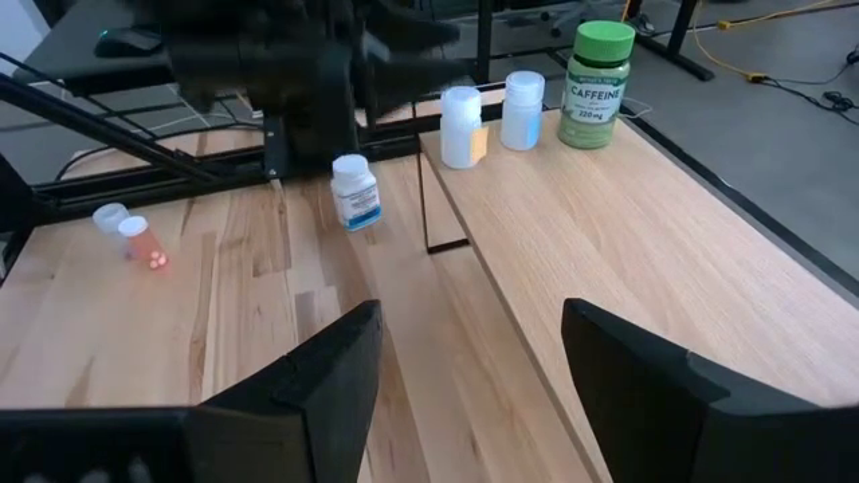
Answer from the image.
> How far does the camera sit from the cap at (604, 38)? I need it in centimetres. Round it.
Approximately 33 cm
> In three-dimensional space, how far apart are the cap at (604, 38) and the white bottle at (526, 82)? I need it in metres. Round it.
Approximately 0.06 m
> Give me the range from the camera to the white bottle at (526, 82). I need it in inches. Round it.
Approximately 14 in
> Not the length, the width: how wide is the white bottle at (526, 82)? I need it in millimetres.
Approximately 32 mm
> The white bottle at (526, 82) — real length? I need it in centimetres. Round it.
Approximately 6 cm
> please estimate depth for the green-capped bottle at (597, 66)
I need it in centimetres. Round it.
Approximately 34 cm
